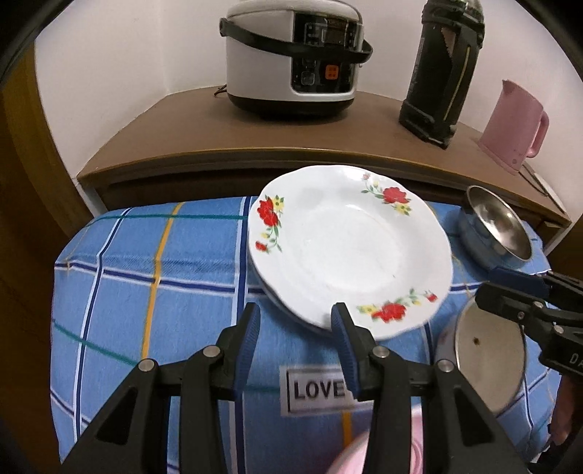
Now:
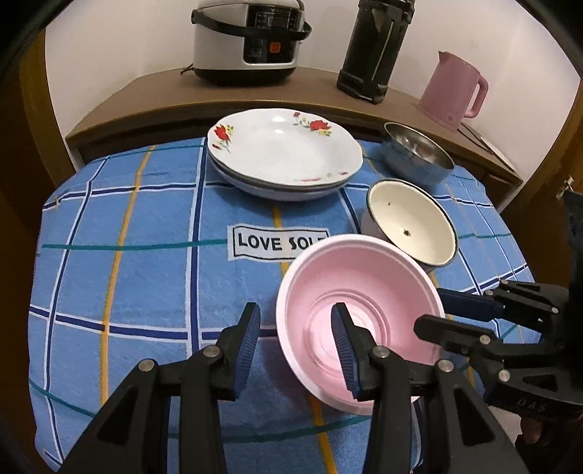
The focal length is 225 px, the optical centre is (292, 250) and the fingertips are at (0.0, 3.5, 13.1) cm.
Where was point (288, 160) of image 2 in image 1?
[358, 259]
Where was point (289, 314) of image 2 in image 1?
out of view
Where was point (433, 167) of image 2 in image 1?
[514, 258]
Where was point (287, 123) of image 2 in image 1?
[354, 190]
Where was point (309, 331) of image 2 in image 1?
out of view
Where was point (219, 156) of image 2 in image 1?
[265, 264]
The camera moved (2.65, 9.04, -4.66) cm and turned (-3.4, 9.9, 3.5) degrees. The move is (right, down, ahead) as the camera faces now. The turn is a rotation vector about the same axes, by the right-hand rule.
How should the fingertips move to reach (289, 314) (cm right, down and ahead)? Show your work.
Match in image 1: out of view, so can't triangulate
Estimated depth ≈ 11.8 cm
Right of the camera = (x - centre x) * depth / focal length = (289 - 292) * 11.8 / 225 = -0.2 cm
Down from the camera = (y - centre y) * depth / focal length = (314 - 250) * 11.8 / 225 = 3.4 cm
Offset = (right, down, depth) - fingertips = (-0.2, 3.4, 11.8) - (0.0, 3.5, 13.1) = (-0.2, -0.1, -1.3) cm
Between the fingers? yes
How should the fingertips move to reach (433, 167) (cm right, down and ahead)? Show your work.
Match in image 1: (514, 258)
Lens distortion: too large to triangulate
Estimated depth ≈ 22.4 cm
Right of the camera ≈ 17.5 cm
Down from the camera ≈ -10.3 cm
Offset = (right, down, depth) - fingertips = (17.5, -10.3, 22.4) - (0.0, 3.5, 13.1) = (17.5, -13.8, 9.3) cm
Between the fingers? no
